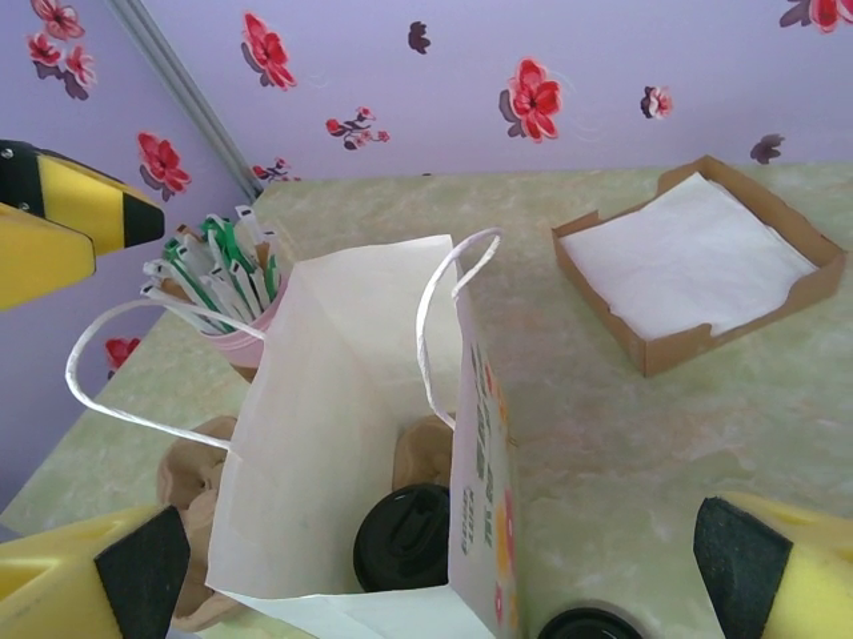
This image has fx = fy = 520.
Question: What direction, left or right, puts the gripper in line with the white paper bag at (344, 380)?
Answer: Should be left.

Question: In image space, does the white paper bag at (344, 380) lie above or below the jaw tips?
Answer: The white paper bag at (344, 380) appears above the jaw tips in the picture.

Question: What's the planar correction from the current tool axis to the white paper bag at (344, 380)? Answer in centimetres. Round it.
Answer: It's 7 cm to the left and 14 cm down.

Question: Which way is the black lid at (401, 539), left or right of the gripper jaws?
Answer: I'm going with left.

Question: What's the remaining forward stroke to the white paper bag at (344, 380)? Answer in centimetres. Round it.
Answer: 28 cm in the pointing direction.

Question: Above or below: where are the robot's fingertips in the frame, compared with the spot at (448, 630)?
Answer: The robot's fingertips appear above the spot at (448, 630) in the frame.

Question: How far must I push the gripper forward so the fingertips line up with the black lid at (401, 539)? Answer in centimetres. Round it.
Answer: About 18 cm, forward only.

